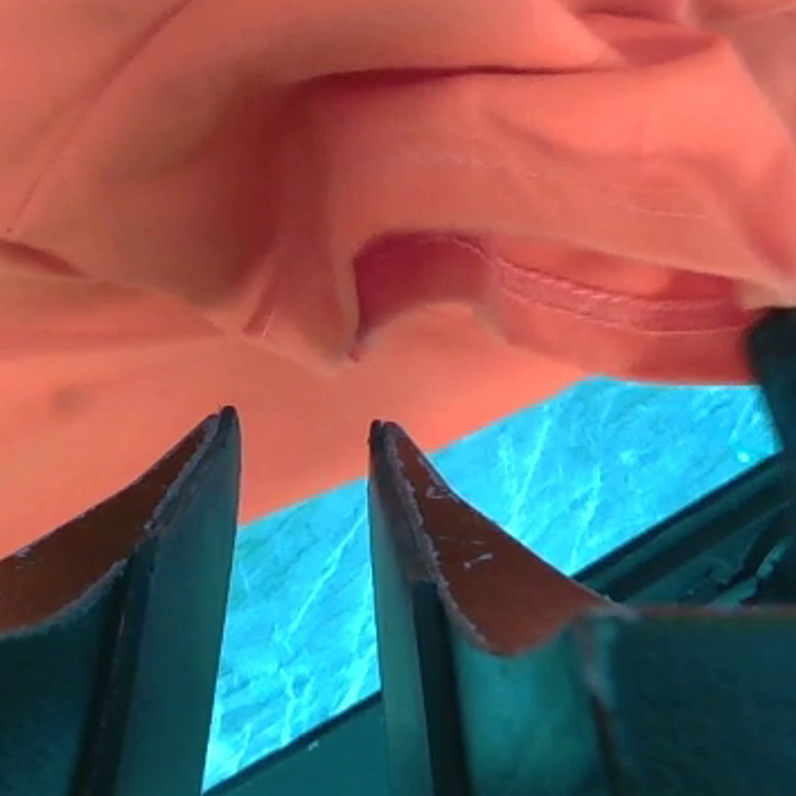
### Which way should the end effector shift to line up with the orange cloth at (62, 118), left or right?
left

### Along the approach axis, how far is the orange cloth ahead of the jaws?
3.9 centimetres

